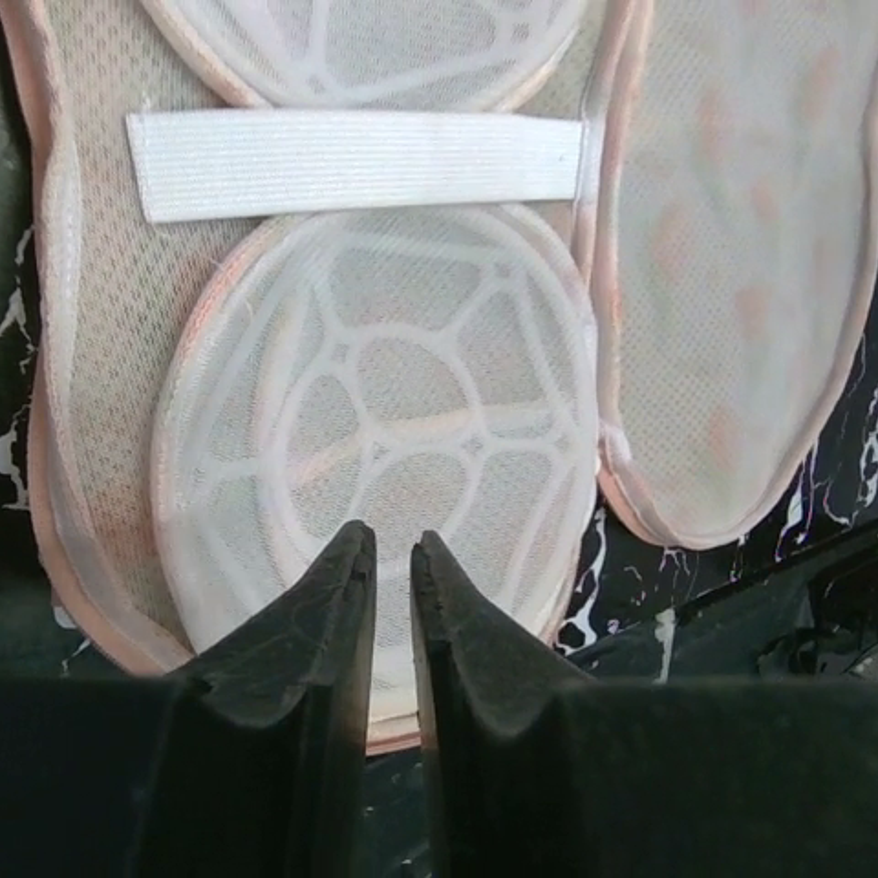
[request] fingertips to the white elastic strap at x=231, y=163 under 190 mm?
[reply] yes
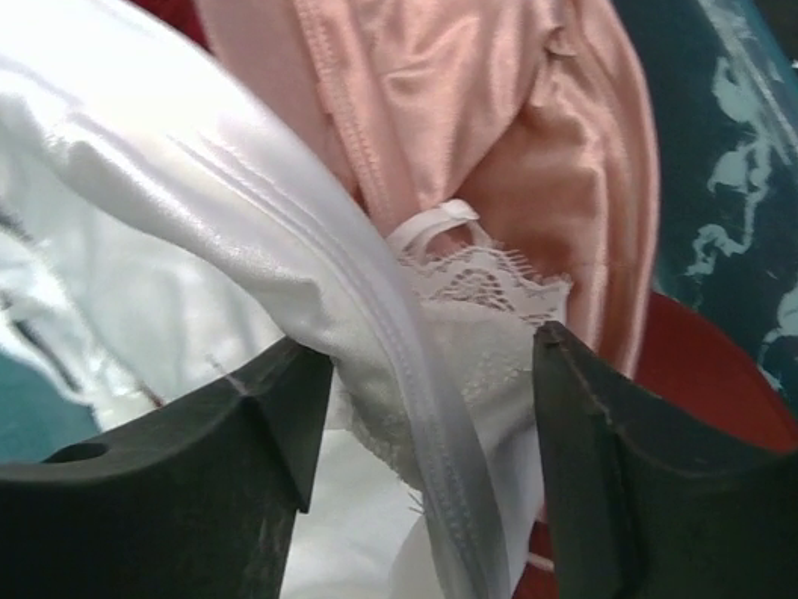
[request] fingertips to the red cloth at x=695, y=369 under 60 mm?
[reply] no
